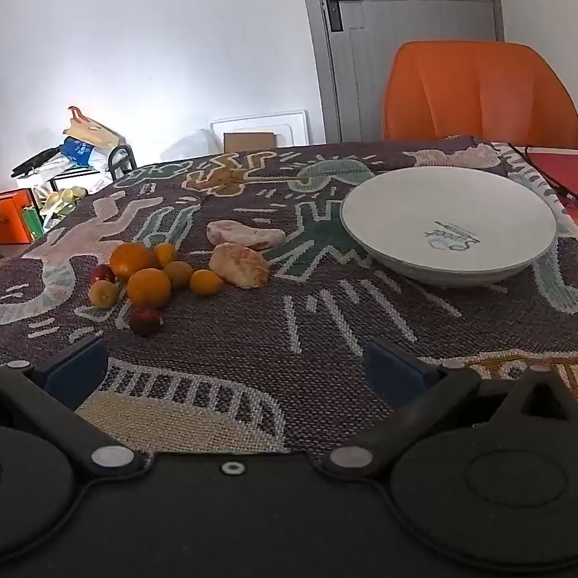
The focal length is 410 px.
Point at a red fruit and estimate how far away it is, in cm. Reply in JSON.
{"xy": [145, 321], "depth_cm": 31.5}
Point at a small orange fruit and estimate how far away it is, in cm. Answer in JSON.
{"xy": [147, 289], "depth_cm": 33.8}
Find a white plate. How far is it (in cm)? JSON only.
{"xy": [441, 225], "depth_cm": 36.5}
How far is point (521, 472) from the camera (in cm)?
4.3
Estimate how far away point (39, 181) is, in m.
2.103
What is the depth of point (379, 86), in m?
1.615
